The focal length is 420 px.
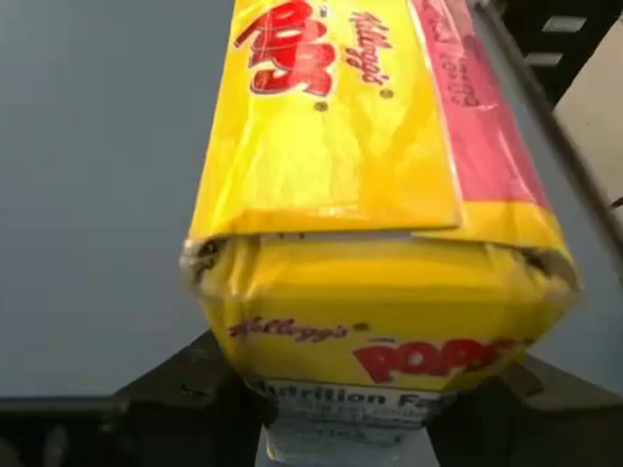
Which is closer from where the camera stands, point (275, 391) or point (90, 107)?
point (275, 391)

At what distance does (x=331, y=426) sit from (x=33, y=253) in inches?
6.68

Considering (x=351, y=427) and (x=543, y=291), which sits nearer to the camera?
(x=543, y=291)

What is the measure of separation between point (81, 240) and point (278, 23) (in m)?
0.163

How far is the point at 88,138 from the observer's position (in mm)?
230

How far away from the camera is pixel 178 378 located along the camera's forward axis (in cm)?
6.3

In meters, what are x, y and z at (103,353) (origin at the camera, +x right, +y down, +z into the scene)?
(-0.083, 0.048, 0.164)

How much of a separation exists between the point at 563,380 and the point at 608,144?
184.0cm

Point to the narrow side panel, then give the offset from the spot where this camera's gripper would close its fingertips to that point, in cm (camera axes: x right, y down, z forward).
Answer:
(374, 350), offset (0.2, -0.4, -5.1)

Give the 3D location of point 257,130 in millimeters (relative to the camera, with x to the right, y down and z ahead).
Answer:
(-8, -15, 60)

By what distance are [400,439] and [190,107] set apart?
0.738ft

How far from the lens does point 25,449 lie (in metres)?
0.036

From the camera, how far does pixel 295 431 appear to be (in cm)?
8.5

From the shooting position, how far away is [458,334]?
54mm

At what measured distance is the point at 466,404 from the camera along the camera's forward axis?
0.071 metres

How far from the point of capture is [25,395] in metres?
0.152

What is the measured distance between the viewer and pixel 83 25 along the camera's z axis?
0.951 ft

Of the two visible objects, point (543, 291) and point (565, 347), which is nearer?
point (543, 291)
